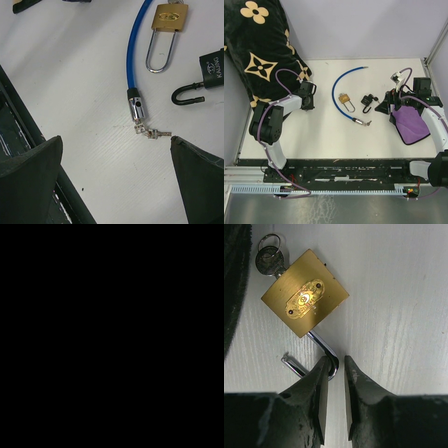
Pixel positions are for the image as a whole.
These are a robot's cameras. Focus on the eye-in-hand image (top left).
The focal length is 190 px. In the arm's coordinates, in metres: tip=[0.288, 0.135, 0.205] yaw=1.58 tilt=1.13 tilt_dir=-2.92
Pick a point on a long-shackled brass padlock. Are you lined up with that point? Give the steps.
Long-shackled brass padlock: pixel (170, 16)
Going straight down, the gripper lands at: (164, 148)
Error right in the image ≈ 0.027 m
Error up in the image ≈ 0.231 m
Image right, in the arm's axes = (cos(yaw), sin(yaw)) = (cos(1.58), sin(1.58)) = (-0.009, 1.000)
Image up, in the arm's axes = (-sin(yaw), cos(yaw)) = (-1.000, -0.009)
Move = error right × image right + error up × image up = 0.027 × (-0.009, 1.000) + 0.231 × (-1.000, -0.009) = (-0.231, 0.025) m
New position = tip + move = (0.288, 0.135) + (-0.231, 0.025) = (0.057, 0.160) m
Length of the move = √((-0.231)² + 0.025²) = 0.232 m
Lined up (within 0.02 m)? 0.232 ≥ 0.02, so no
